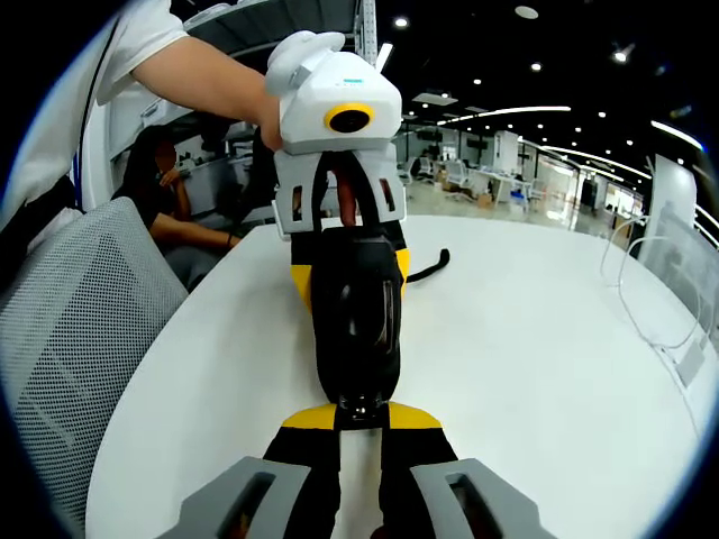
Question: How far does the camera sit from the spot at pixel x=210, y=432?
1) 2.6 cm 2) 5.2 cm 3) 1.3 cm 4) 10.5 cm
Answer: 4

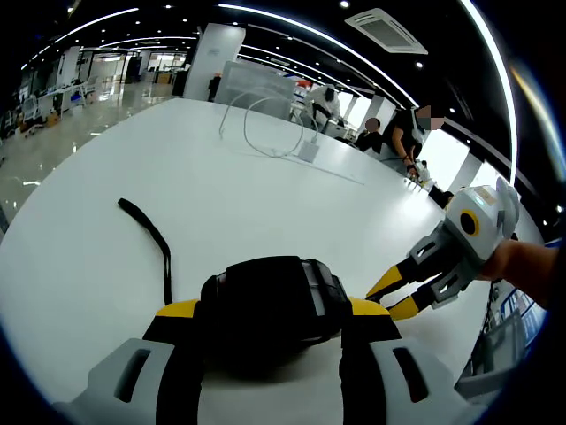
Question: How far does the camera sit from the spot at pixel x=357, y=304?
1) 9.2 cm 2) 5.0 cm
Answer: 1

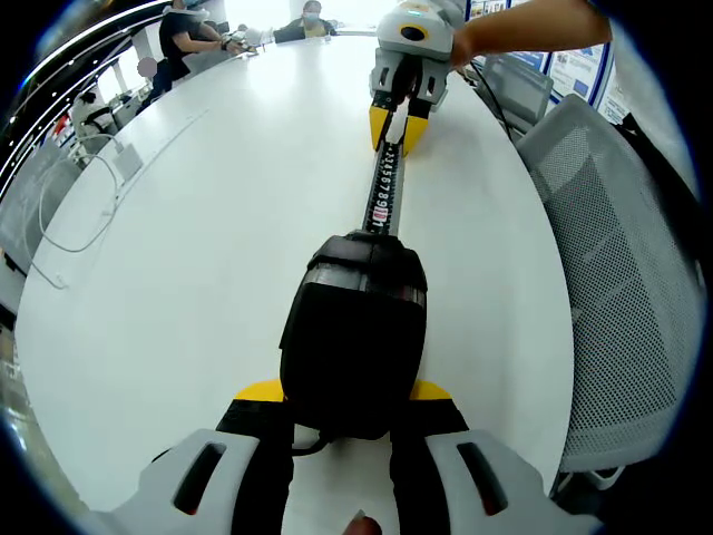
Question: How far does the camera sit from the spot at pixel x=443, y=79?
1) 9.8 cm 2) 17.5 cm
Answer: 2

